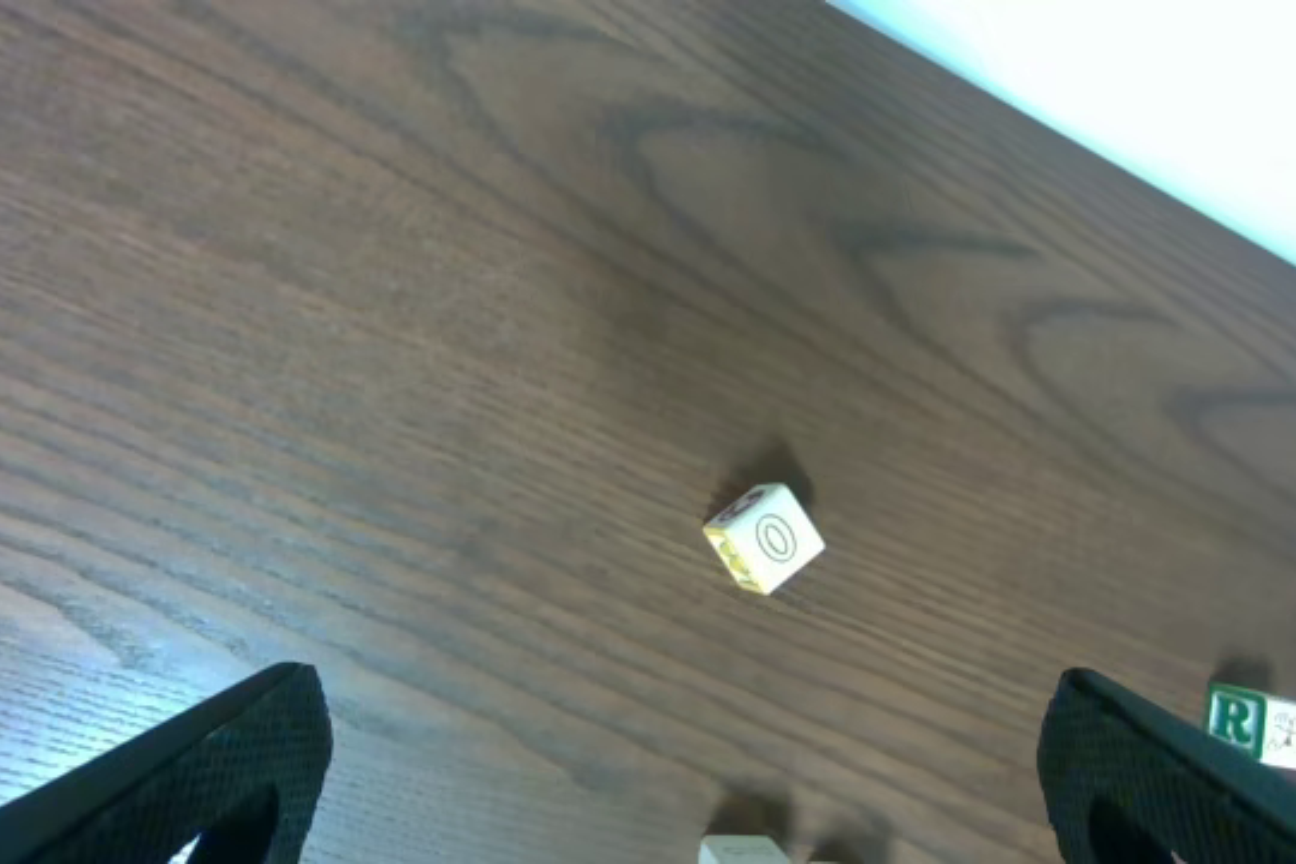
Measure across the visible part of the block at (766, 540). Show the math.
Actual size ≈ 3.4 cm
Edges: (737, 502), (792, 575)
Apparent size = √((792 - 737)² + (575 - 502)²) = 91 px
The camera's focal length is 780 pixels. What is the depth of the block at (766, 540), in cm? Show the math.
Depth = focal length · actual size / apparent size = 780 · 3.4 / 91 = 29.1 cm
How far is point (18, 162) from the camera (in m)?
0.260
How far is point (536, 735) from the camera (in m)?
0.292
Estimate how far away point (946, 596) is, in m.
0.345
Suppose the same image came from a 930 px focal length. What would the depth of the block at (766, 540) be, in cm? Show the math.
Depth = focal length · actual size / apparent size = 930 · 3.4 / 91 = 34.7 cm
